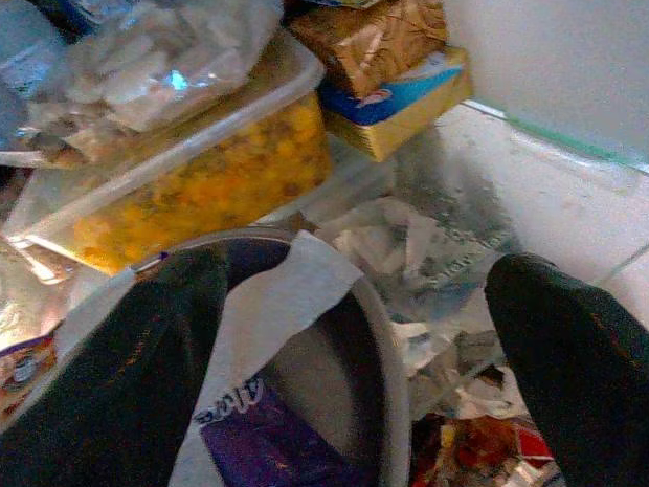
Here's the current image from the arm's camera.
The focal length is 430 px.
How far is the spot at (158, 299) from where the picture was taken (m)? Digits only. 0.069
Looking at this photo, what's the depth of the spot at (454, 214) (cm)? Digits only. 28.1
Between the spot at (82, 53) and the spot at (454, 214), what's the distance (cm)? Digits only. 22.9
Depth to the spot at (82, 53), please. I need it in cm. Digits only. 20.4
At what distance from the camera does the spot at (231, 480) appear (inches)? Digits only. 4.3
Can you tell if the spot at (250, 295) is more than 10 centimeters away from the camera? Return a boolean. True
